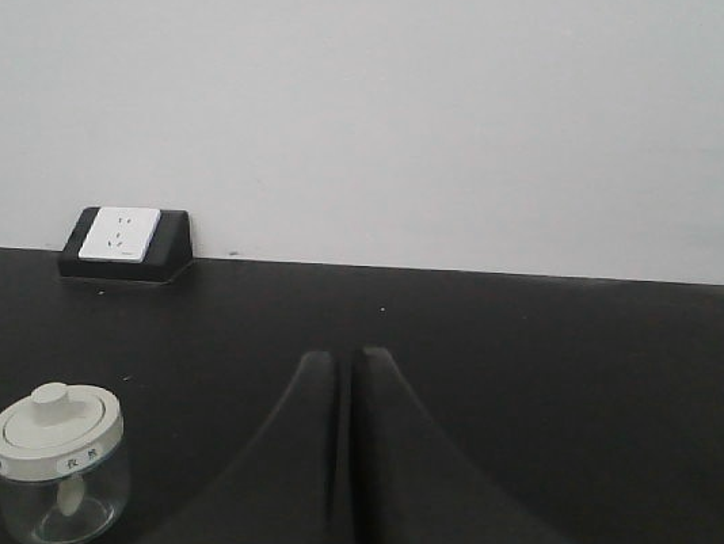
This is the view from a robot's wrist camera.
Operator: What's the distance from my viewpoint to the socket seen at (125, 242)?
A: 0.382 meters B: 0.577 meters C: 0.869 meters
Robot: C: 0.869 meters
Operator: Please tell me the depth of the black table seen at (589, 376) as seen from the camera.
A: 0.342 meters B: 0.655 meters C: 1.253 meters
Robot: B: 0.655 meters
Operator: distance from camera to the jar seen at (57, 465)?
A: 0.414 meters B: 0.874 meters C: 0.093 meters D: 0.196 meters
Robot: A: 0.414 meters
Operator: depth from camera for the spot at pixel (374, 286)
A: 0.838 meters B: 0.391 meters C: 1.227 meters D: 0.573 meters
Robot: A: 0.838 meters
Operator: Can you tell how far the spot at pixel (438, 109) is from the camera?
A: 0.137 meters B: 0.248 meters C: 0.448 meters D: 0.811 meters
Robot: D: 0.811 meters
